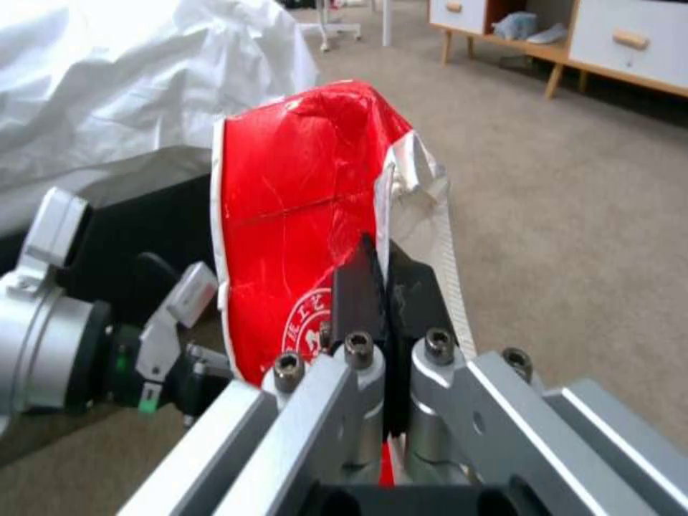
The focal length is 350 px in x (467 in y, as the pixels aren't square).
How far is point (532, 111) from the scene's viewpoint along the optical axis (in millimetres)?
1547

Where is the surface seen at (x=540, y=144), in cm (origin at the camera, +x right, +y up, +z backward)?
(75.6, 33.1, -133.4)

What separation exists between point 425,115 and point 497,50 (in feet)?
3.246

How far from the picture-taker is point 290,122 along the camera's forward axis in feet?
0.448

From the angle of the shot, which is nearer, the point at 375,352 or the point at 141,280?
the point at 375,352

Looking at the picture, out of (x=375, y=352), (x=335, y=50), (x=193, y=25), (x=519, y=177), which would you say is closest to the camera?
(x=375, y=352)

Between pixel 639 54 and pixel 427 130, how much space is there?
767mm

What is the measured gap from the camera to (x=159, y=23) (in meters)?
0.500

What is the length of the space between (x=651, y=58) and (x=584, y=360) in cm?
105.8

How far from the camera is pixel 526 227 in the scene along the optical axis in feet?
3.287

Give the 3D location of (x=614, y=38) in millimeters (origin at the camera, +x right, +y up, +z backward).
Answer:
(1034, 631, -1320)

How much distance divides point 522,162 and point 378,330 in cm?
135.2

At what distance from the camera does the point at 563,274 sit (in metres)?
0.862

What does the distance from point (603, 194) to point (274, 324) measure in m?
1.263

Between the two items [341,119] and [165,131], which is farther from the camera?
[165,131]

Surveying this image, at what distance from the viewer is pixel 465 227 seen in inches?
40.56

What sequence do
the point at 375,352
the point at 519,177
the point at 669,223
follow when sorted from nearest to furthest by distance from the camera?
the point at 375,352 → the point at 669,223 → the point at 519,177

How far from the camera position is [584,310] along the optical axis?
0.778m

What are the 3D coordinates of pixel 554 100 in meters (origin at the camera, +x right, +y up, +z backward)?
(0.980, 0.552, -1.609)

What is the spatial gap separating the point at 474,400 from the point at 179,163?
616 millimetres

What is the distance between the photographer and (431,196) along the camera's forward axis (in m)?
0.143

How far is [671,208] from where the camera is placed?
99.6cm
